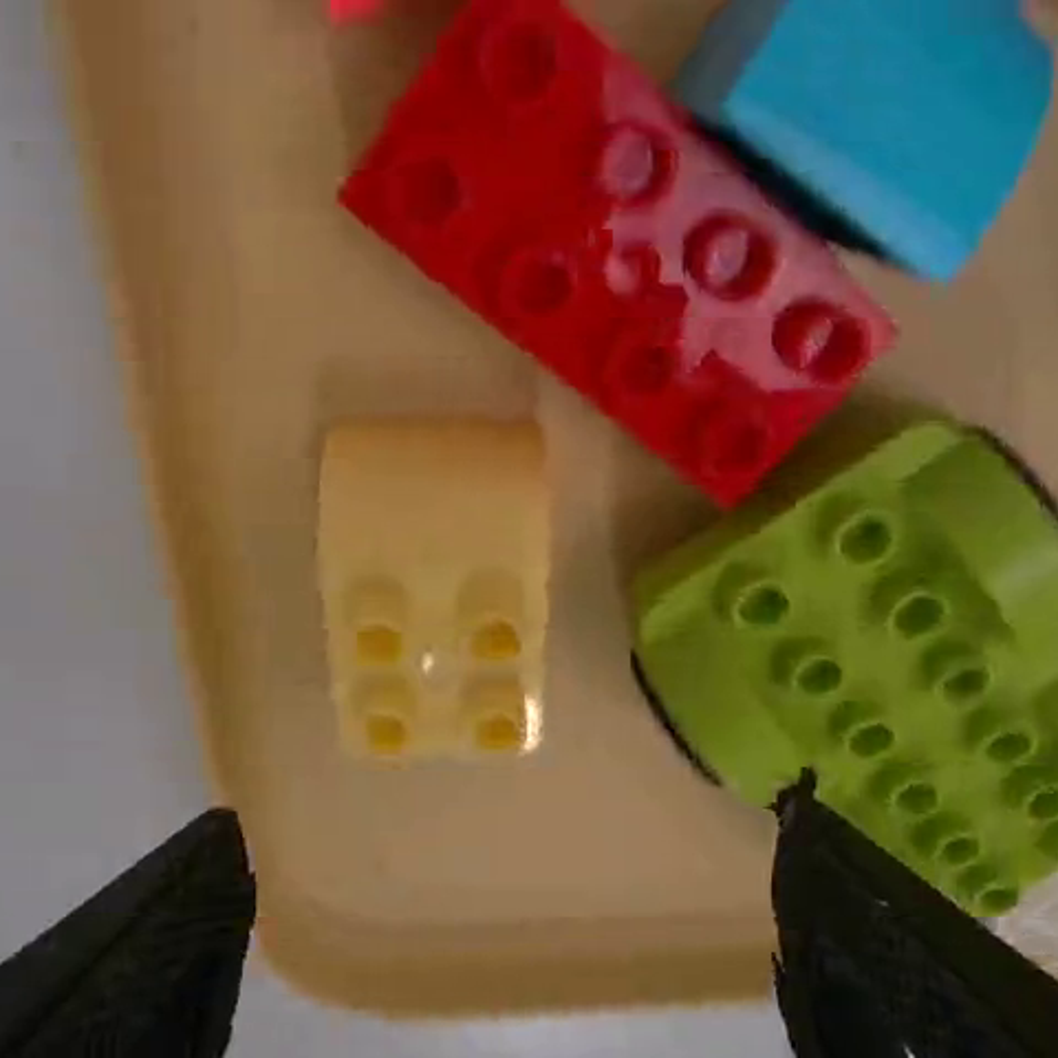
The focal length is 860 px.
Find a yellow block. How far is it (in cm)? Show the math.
Location: (437, 598)
Endpoints: (434, 419), (434, 757)
Size in pixels = 757 - 419 = 338 px
True size: about 5.3 cm
Distance from the camera = focal length * true size / size in pixels = 860 * 5.3 / 338 = 13.5 cm
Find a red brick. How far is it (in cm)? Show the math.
Location: (611, 243)
Endpoints: (418, 77), (829, 409)
Size in pixels = sqrt((829 - 418)^2 + (409 - 77)^2) = 528 px
True size: about 6.6 cm
Distance from the camera = focal length * true size / size in pixels = 860 * 6.6 / 528 = 10.8 cm
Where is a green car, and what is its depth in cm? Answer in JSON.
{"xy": [909, 673], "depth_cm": 13.0}
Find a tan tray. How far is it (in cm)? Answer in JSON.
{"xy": [536, 970], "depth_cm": 18.5}
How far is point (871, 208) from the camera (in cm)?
9.1
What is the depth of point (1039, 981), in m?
0.06
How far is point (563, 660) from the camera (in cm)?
15.4
